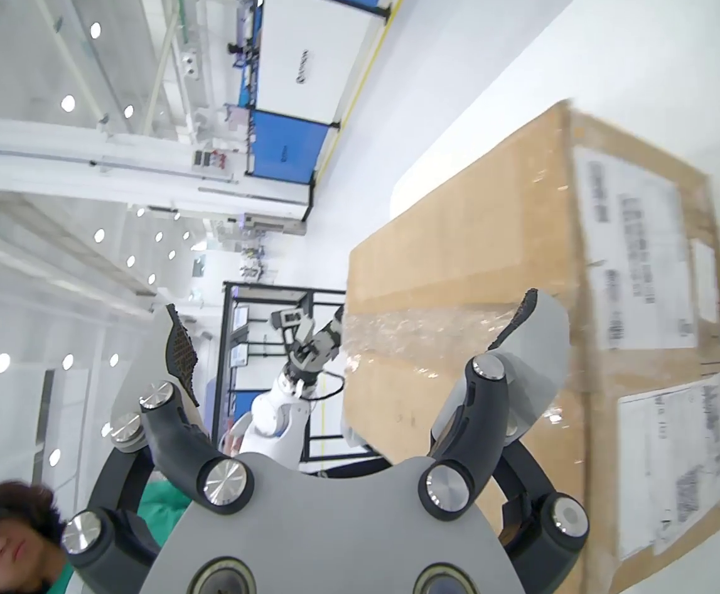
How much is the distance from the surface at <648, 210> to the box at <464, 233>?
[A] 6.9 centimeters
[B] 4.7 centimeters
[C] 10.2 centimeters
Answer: C
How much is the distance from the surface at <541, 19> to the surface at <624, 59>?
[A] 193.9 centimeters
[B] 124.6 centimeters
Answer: B
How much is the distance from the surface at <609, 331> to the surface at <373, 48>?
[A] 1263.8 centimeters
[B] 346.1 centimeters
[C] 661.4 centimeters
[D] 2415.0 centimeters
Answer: B
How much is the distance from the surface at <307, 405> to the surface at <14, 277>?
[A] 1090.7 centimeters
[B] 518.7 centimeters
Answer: B
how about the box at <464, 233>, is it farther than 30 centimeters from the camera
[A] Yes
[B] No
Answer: B
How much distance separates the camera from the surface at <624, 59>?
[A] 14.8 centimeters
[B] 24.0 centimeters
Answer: B
